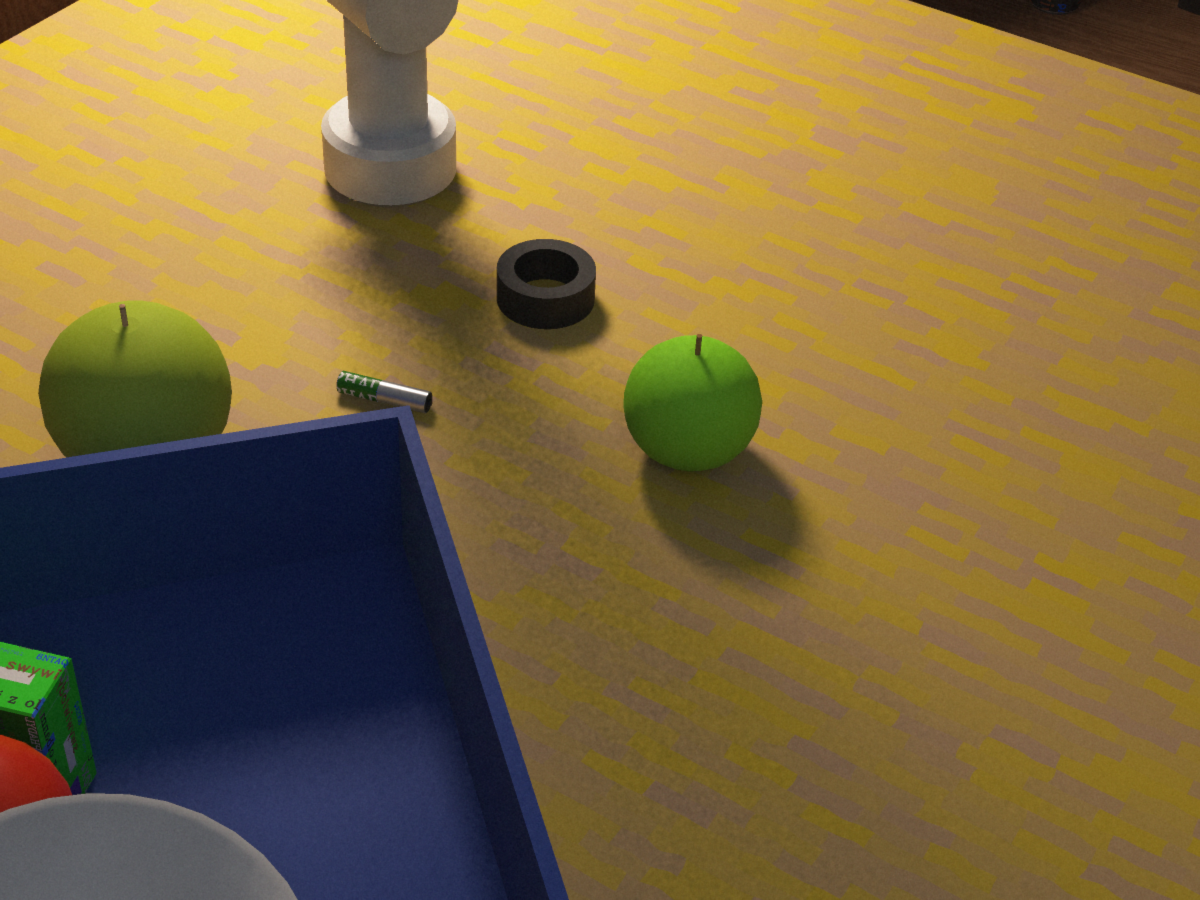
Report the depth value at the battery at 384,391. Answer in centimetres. 85.9
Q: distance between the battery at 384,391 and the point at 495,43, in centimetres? 33.6
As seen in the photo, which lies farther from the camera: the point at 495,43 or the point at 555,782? point at 495,43
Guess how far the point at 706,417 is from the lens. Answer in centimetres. 80.3
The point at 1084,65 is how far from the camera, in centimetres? 112.4
